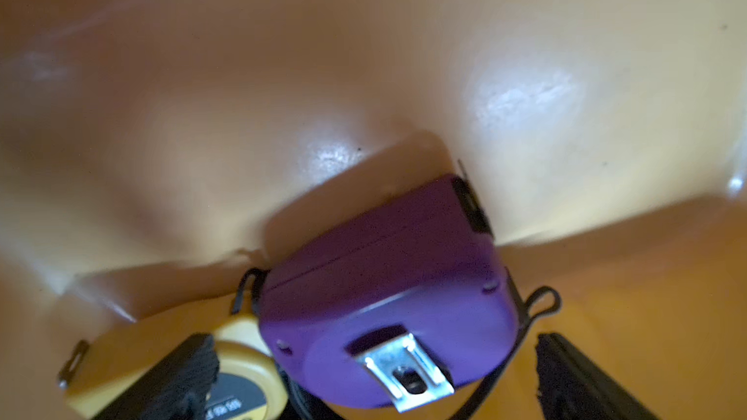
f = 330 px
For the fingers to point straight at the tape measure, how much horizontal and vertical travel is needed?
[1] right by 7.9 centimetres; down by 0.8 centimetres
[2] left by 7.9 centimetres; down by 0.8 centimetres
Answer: [2]
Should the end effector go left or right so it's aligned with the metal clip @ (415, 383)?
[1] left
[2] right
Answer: [2]
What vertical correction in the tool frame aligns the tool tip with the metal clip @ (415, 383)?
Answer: down by 0.9 centimetres
